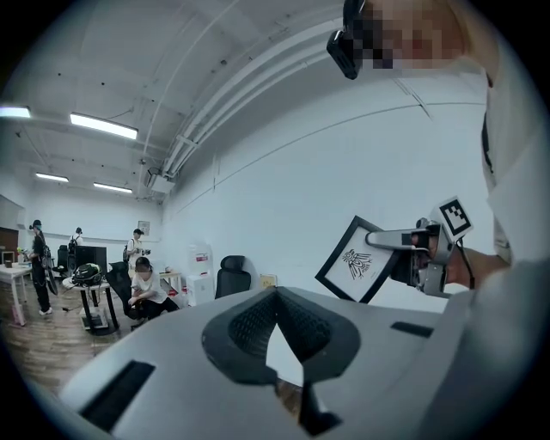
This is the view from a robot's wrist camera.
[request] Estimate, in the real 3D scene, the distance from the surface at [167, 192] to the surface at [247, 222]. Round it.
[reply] 3.8 metres
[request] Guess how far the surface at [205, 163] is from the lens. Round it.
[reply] 2.2 metres
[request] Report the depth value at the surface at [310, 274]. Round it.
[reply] 0.9 metres
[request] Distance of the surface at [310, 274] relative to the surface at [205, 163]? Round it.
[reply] 2.5 metres
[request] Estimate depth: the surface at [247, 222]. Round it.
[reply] 1.4 metres
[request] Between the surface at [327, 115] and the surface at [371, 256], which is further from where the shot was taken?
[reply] the surface at [327, 115]
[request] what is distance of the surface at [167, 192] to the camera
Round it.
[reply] 3.4 metres
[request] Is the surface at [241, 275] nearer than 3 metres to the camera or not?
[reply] yes
